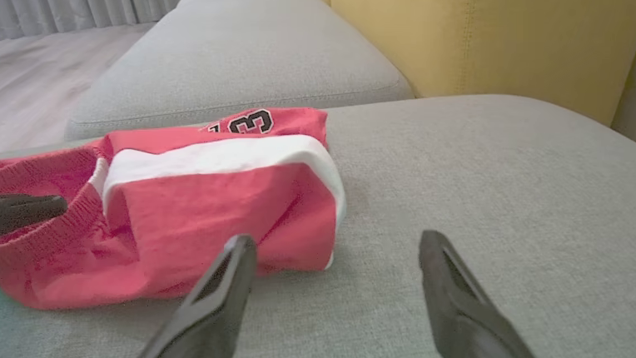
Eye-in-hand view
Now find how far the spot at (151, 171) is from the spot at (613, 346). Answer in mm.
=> 242 mm
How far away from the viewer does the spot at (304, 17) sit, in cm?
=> 104.7 cm
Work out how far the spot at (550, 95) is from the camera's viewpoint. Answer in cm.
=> 61.3 cm
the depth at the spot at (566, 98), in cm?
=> 62.1 cm
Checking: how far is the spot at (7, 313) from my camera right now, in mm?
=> 216 mm
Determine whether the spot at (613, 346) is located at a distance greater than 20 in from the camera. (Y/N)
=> N
